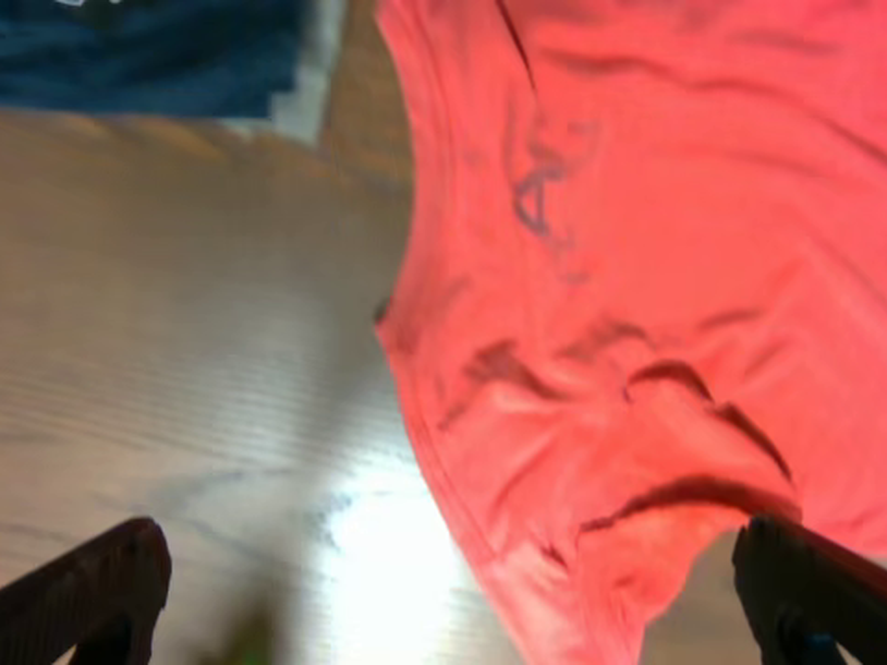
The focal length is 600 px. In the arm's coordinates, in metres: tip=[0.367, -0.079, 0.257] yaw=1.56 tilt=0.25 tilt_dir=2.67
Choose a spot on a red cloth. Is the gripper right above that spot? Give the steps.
Red cloth: at (710, 329)
Where the gripper would land: (400, 284)
Gap right in the picture ≈ 0.195 m
Gap up in the picture ≈ -0.030 m
Picture right, in the arm's axes = (cos(yaw), sin(yaw)) = (cos(1.56), sin(1.56)) = (0.011, 1.000)
Picture up, in the arm's axes = (-sin(yaw), cos(yaw)) = (-1.000, 0.011)
Move = gap right × picture right + gap up × picture up = 0.195 × (0.011, 1.000) + (-0.030) × (-1.000, 0.011) = (0.032, 0.195) m
Target = tip + move = (0.367, -0.079) + (0.032, 0.195) = (0.399, 0.116) m
Length of the move = √(0.032² + 0.195²) = 0.198 m
Lined up (within 0.02 m)? 0.198 ≥ 0.02, so no
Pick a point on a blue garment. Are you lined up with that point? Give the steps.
Blue garment: at (180, 56)
Where the gripper would land: (400, 284)
Gap right in the picture ≈ -0.106 m
Gap up in the picture ≈ 0.118 m
Picture right, in the arm's axes = (cos(yaw), sin(yaw)) = (cos(1.56), sin(1.56)) = (0.011, 1.000)
Picture up, in the arm's axes = (-sin(yaw), cos(yaw)) = (-1.000, 0.011)
Move = gap right × picture right + gap up × picture up = -0.106 × (0.011, 1.000) + 0.118 × (-1.000, 0.011) = (-0.119, -0.105) m
Target = tip + move = (0.367, -0.079) + (-0.119, -0.105) = (0.248, -0.184) m
Length of the move = √((-0.119)² + (-0.105)²) = 0.159 m
Lined up (within 0.02 m)? 0.159 ≥ 0.02, so no
